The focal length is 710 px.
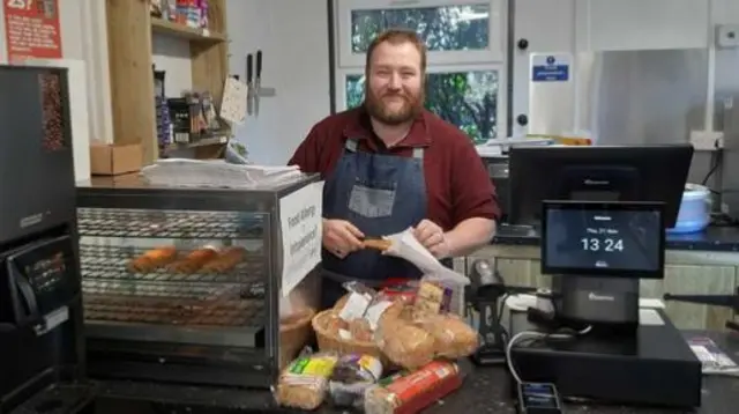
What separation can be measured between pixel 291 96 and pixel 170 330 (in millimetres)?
3315

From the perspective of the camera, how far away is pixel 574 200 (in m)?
1.58

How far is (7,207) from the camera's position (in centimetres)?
101

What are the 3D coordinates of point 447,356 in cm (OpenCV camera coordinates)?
(15, 29, 138)

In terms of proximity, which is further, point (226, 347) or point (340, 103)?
point (340, 103)

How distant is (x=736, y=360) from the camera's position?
60.8 inches

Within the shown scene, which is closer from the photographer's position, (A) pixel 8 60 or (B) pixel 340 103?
(A) pixel 8 60

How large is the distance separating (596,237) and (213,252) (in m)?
0.80

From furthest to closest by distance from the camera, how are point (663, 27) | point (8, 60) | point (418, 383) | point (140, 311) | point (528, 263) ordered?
1. point (663, 27)
2. point (528, 263)
3. point (8, 60)
4. point (140, 311)
5. point (418, 383)

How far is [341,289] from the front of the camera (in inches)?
76.6

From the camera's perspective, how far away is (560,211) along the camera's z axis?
1435 millimetres

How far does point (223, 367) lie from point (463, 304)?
54 cm

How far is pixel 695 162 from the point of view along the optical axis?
3936 millimetres

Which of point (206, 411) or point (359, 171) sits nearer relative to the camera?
point (206, 411)

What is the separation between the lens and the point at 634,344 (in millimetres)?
1363

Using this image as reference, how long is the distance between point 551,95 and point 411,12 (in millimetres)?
1025

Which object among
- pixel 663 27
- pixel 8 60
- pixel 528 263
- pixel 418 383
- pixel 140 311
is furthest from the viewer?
pixel 663 27

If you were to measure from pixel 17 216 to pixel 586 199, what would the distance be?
3.81 feet

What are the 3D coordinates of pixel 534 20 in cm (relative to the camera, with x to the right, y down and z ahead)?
(98, -111, 421)

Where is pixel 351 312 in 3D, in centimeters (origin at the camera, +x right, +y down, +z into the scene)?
(-4, 23, 150)

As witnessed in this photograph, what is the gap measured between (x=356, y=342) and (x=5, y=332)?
2.08 feet

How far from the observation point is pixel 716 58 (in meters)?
3.89

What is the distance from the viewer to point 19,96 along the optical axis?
103 cm
